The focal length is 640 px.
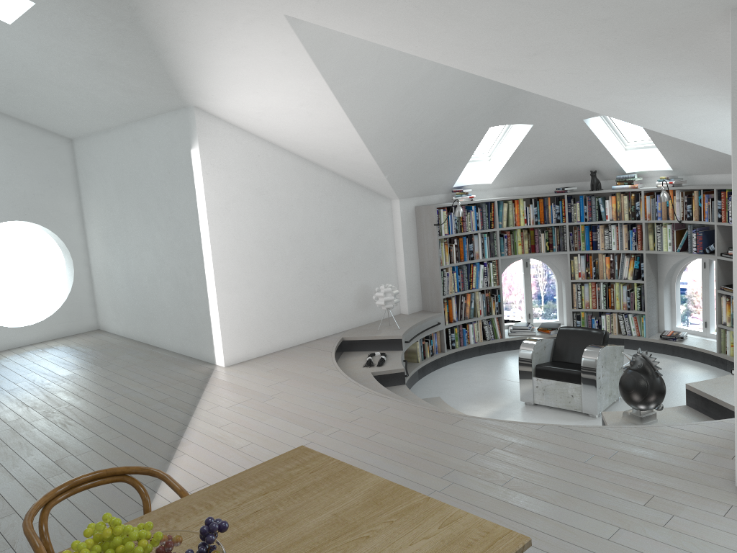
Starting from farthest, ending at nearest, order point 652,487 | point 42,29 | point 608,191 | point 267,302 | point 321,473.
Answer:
point 608,191
point 267,302
point 42,29
point 652,487
point 321,473

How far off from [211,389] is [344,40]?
3.26m

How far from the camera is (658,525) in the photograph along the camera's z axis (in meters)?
3.10

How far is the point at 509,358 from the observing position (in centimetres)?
827

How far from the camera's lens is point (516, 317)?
25.2 m

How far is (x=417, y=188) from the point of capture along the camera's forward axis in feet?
26.0

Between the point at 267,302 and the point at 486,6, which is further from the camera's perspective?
the point at 267,302

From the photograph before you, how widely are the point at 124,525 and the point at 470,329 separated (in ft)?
23.5

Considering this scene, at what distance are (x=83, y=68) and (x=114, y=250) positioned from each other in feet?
9.47

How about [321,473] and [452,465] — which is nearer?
[321,473]

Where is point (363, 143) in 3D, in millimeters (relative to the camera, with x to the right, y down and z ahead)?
(-52, -1103, 6191)

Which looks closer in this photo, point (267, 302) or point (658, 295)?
point (267, 302)

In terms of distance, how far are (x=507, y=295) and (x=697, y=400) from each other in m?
20.2

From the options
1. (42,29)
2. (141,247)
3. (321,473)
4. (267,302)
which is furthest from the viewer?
(141,247)

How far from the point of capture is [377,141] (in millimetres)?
6276

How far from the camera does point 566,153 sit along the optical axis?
7954 mm

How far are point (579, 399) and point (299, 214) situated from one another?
11.4 ft

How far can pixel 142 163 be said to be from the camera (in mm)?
7146

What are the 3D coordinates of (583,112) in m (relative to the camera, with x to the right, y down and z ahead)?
(2.42, -1.63, 7.18)

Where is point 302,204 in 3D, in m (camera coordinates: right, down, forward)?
(-0.73, -0.58, 7.10)

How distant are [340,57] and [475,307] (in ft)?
15.1

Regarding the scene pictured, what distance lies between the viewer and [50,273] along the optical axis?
14.9 meters

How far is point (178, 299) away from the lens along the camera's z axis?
700 centimetres
